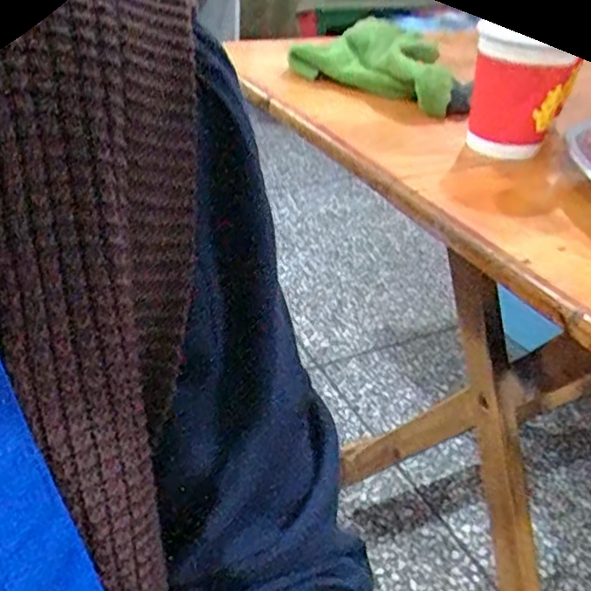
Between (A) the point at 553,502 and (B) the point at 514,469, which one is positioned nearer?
(B) the point at 514,469

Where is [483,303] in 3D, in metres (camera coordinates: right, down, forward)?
(0.182, 0.008, 0.607)

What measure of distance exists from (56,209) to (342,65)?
50.2 cm

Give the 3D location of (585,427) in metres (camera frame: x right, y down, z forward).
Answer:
(0.613, 0.279, 1.324)

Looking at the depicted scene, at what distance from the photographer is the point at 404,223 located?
1910 millimetres

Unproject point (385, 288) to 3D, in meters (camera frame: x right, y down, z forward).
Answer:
(0.247, -0.020, 1.711)

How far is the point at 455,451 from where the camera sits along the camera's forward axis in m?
1.202

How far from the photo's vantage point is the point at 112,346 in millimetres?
167

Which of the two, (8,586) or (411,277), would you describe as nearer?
(8,586)

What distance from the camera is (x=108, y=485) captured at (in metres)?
0.168

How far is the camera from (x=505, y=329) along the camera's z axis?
60.4 cm

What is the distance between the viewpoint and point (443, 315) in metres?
1.568

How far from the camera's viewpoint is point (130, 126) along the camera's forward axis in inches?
6.74

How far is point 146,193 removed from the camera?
0.574 ft

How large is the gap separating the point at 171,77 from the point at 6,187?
0.192ft

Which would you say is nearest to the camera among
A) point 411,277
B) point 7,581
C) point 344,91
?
point 7,581

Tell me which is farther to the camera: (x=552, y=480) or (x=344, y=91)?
(x=552, y=480)

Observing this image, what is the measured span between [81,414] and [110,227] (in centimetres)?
5.0

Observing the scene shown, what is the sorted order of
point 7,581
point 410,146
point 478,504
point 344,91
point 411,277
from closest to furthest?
point 7,581
point 410,146
point 344,91
point 478,504
point 411,277

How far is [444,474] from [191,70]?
1081 millimetres

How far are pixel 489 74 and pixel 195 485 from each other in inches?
14.49

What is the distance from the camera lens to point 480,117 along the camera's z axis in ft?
1.576

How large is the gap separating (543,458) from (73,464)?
48.30 inches
